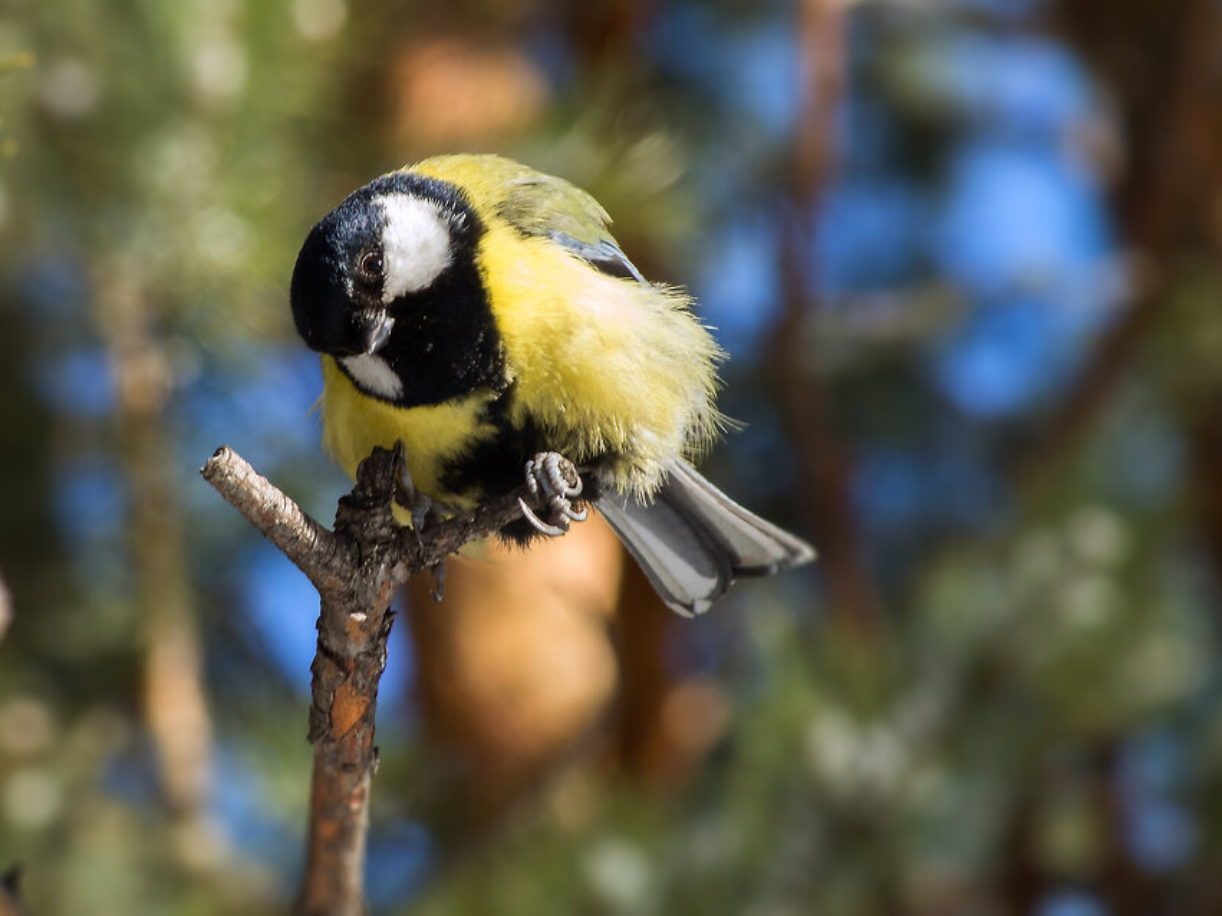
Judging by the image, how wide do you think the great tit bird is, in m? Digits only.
0.067
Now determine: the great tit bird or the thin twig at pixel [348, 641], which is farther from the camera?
great tit bird
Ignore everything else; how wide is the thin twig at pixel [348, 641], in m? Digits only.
0.012
